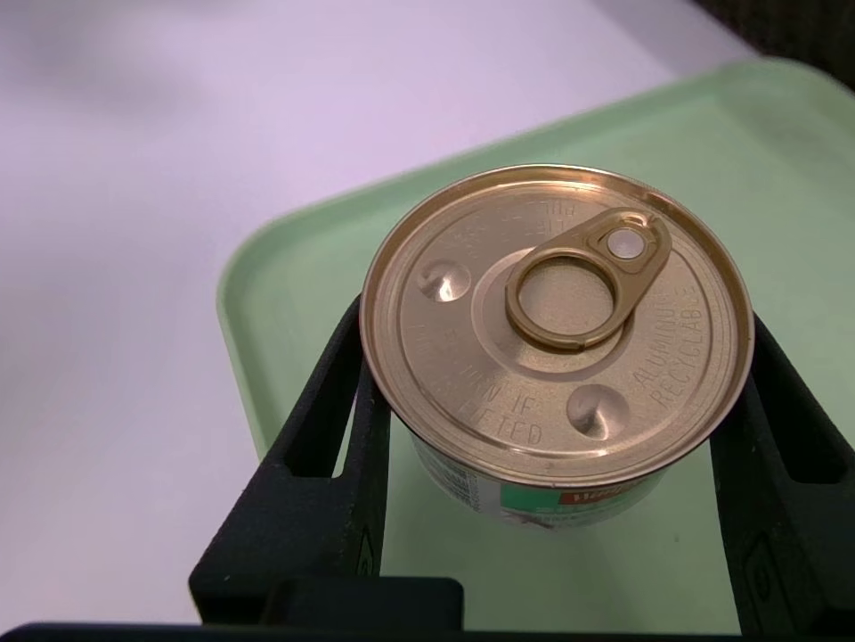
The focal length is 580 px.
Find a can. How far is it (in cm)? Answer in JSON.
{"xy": [559, 322], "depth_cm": 9.7}
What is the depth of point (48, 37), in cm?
30.1
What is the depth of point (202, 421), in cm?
18.5
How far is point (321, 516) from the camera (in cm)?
7.6
